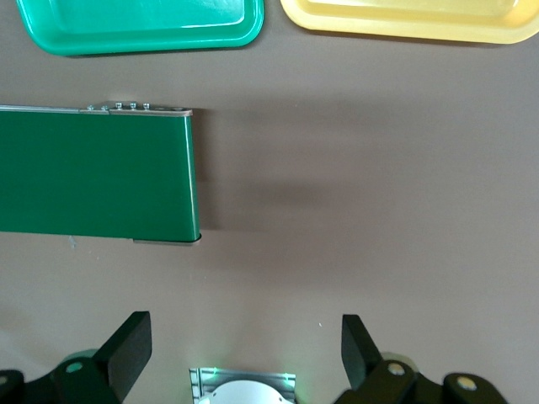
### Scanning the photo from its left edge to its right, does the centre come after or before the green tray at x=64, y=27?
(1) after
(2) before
1

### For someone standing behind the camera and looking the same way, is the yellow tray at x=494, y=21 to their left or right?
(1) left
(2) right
2

